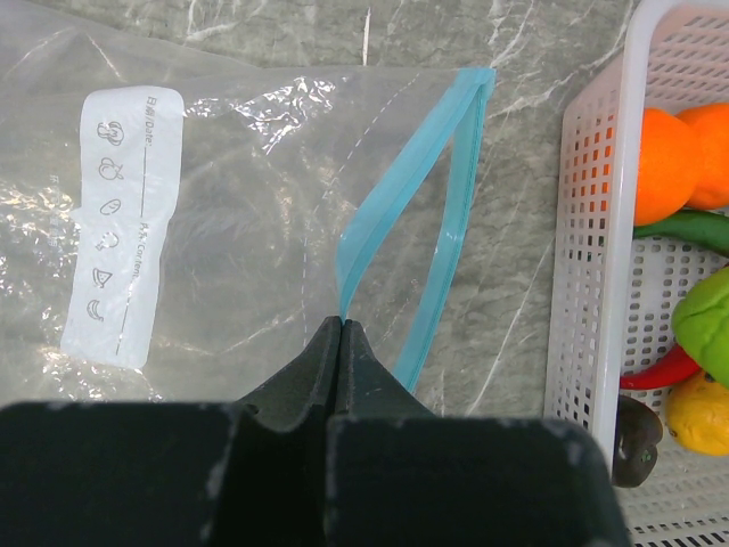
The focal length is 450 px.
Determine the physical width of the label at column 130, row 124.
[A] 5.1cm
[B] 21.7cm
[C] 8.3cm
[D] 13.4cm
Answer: [A]
